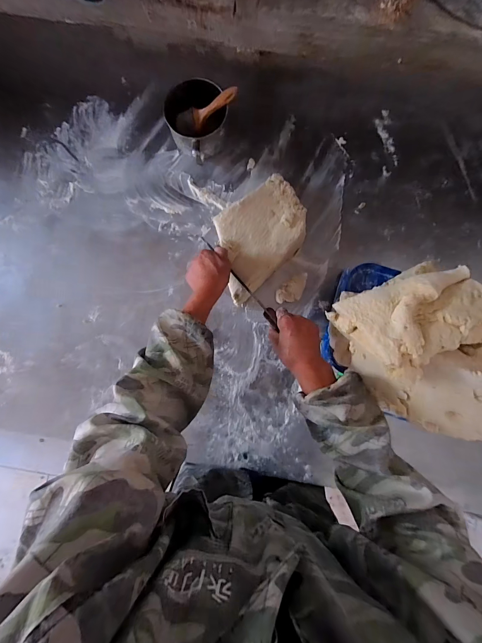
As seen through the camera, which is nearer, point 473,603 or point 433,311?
point 473,603

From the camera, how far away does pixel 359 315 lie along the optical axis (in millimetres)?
436

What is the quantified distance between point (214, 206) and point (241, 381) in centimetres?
43.2

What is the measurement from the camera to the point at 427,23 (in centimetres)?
37.3

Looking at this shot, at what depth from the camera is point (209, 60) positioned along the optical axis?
70.4 cm

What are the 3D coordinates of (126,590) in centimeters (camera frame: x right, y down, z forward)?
(-7.5, 17.4, 19.8)

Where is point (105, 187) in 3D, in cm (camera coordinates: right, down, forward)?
(-34.3, -34.0, 71.0)

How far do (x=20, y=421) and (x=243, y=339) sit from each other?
0.557 metres

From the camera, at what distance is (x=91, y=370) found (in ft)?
2.252

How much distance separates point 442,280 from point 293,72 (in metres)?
0.658

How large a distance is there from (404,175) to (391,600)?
0.785 metres

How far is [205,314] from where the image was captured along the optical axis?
1.608 ft

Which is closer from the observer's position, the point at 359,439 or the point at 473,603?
the point at 473,603

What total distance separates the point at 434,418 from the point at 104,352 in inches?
26.31

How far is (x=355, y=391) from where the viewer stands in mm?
439

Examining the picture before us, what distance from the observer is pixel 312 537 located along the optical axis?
385mm

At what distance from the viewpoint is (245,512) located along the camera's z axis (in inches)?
14.28

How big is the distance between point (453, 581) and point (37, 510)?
15.17 inches

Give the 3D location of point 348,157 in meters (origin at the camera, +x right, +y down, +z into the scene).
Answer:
(0.268, -0.411, 0.697)

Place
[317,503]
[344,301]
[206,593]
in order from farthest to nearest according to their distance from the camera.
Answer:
1. [317,503]
2. [344,301]
3. [206,593]

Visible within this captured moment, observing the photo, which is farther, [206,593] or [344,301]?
[344,301]

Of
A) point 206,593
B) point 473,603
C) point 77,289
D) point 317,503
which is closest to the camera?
point 206,593

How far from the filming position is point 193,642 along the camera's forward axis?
0.659 feet
